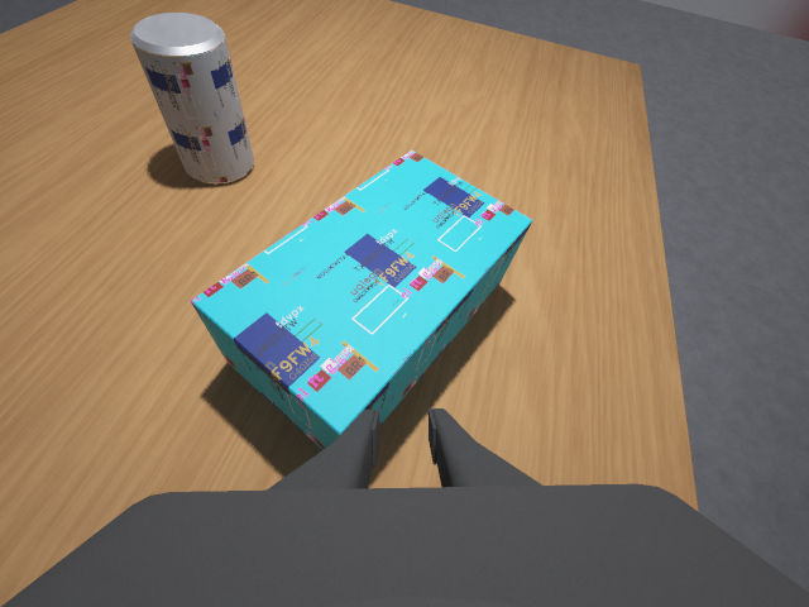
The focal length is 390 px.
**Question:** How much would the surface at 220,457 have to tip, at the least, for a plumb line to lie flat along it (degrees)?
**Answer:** 90°.

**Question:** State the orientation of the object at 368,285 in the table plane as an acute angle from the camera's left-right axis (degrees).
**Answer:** 52°.

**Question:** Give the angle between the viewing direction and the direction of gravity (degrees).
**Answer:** 35°.

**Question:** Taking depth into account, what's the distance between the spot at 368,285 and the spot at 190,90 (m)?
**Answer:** 0.222 m.

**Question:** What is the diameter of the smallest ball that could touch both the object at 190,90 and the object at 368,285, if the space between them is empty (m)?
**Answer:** 0.148 m.

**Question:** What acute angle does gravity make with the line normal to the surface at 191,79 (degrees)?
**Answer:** 90°.

